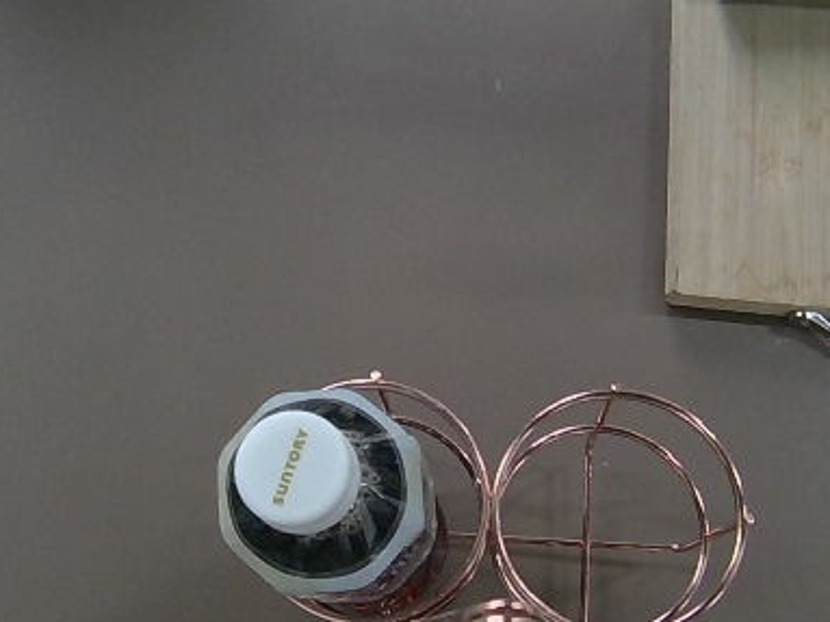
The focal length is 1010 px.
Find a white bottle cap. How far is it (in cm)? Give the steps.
Location: (295, 464)
Edges: (253, 427), (343, 517)
Apparent span = √((343 - 253)² + (517 - 427)²) = 127 px
Real span ≈ 3.4 cm
Depth = focal length · real span / apparent span = 1010 · 3.4 / 127 = 27.0 cm
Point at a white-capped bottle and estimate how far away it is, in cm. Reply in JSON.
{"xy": [328, 508], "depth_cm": 26.2}
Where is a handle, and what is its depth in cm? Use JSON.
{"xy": [815, 319], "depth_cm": 49.0}
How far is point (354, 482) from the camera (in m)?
0.266
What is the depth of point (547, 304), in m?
0.496
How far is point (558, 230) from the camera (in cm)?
50.5
